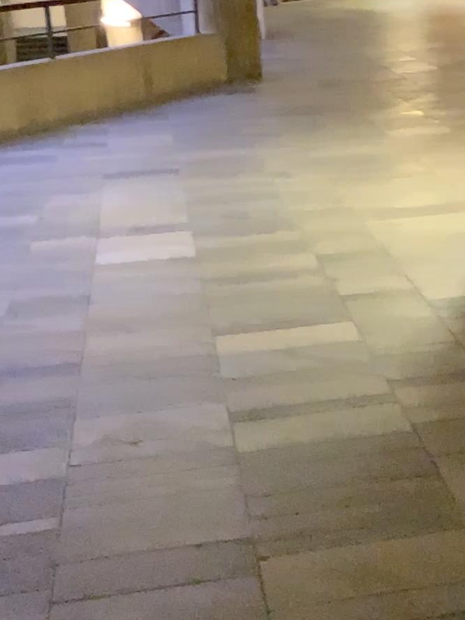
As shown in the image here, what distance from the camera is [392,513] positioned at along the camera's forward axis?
8.74 feet

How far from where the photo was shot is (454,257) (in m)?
4.44

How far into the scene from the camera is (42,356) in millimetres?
3843

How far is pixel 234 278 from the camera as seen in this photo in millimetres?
4473

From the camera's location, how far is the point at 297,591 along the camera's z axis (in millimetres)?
2400

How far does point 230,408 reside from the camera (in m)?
3.33

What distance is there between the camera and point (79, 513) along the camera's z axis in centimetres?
280

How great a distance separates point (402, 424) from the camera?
10.2ft
